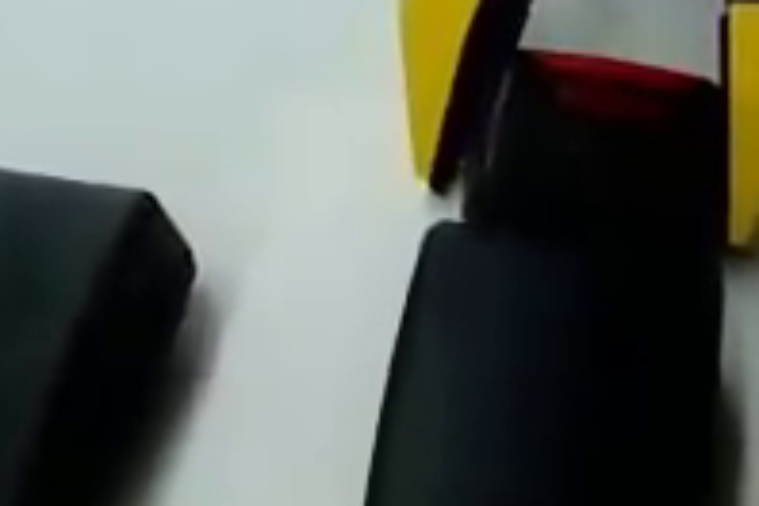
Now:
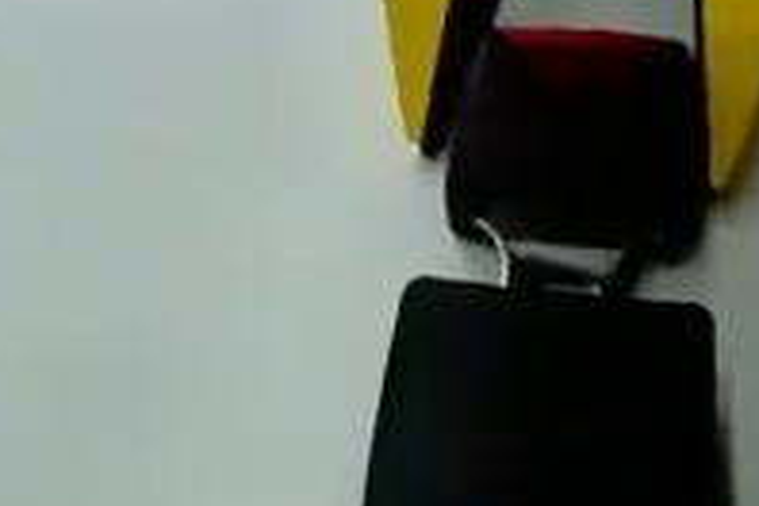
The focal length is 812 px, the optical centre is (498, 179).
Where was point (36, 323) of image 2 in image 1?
out of view
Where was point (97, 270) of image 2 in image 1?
out of view
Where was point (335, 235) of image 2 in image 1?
[25, 133]
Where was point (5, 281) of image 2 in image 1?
out of view
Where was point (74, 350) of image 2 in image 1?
out of view
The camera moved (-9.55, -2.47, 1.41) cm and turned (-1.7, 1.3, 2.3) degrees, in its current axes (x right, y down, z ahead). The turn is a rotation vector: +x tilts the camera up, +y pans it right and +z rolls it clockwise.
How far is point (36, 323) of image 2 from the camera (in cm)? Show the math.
Same point in image 1: out of view, so can't triangulate
Depth by eye ≈ 15.6 cm
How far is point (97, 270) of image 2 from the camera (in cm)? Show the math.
Same point in image 1: out of view, so can't triangulate
Depth by eye ≈ 16.5 cm
